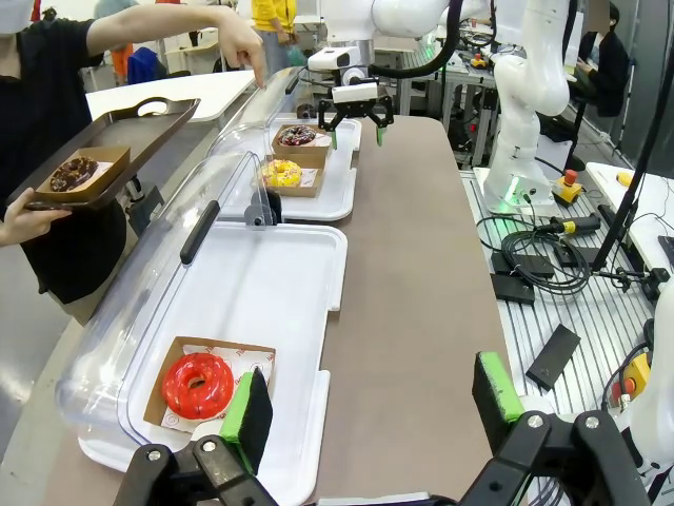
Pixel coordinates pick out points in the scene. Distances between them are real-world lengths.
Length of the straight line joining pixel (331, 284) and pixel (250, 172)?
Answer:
about 21.2 cm
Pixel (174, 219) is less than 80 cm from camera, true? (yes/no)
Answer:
yes
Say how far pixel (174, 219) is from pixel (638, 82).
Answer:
about 399.0 cm
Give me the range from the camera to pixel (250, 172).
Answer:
about 57.2 cm
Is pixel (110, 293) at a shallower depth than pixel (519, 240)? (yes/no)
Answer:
yes
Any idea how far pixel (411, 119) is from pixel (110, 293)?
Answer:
about 95.9 cm
